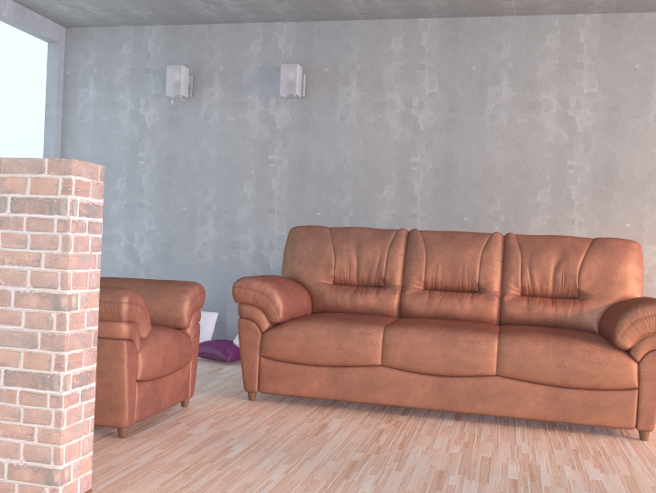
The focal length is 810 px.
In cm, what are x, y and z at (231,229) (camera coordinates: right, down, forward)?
(-73, -12, 610)

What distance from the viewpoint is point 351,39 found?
19.4ft

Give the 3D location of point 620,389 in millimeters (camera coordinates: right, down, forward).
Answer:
(1362, 669, 3865)

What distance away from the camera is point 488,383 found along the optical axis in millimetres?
3988

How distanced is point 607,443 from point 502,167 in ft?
7.93

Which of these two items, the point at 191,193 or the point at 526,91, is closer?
the point at 526,91

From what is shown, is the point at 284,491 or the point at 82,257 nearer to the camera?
the point at 82,257

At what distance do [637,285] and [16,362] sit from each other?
3.40m

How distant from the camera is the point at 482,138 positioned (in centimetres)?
573

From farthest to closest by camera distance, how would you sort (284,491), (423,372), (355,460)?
(423,372) → (355,460) → (284,491)

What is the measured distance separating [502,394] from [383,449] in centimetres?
85

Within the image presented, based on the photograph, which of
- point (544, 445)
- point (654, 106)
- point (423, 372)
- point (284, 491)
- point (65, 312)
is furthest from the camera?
point (654, 106)

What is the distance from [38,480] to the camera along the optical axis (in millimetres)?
2387

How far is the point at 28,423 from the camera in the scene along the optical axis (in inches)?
94.3

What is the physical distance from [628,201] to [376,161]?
1.71 m

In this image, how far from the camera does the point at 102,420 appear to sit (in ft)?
10.8

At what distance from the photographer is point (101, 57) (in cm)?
634

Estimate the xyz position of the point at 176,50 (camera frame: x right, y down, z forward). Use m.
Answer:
(-1.16, -1.50, 6.21)

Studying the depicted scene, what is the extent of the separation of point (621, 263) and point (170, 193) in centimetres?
330

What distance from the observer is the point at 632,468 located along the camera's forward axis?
10.9 ft

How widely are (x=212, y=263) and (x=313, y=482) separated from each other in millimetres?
3449

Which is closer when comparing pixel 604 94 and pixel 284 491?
pixel 284 491

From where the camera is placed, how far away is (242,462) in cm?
306
